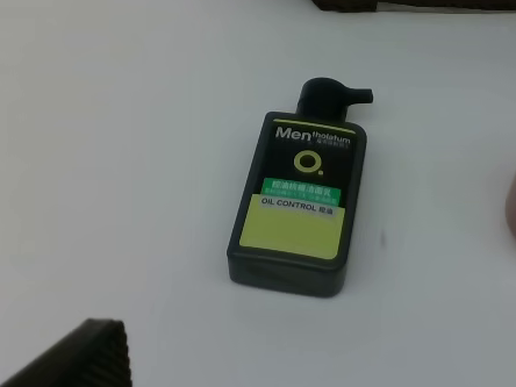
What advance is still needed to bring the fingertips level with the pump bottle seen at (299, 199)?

24.6 cm

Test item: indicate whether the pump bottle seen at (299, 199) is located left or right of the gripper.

left

